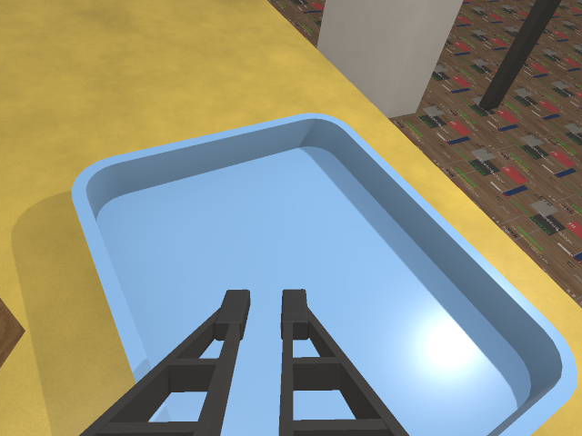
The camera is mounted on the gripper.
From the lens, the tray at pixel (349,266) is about 9.4 inches away.
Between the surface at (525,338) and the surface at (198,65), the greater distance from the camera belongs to the surface at (198,65).
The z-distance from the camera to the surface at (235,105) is 13.3 inches.
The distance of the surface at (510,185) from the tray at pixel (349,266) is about 52.8 inches.
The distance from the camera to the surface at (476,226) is 11.0 inches.
